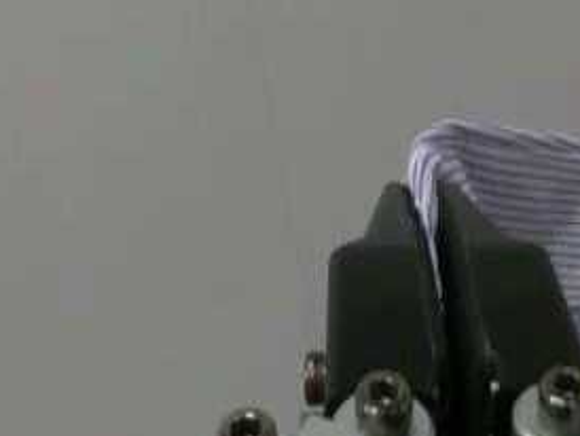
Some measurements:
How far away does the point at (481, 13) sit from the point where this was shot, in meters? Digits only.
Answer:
0.680
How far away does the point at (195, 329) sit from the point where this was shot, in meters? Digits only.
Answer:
0.645
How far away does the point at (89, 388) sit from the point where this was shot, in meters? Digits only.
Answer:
0.631
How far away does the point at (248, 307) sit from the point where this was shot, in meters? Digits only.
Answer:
0.653
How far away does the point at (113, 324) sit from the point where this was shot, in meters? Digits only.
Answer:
0.633
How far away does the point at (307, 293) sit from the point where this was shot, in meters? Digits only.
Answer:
0.662
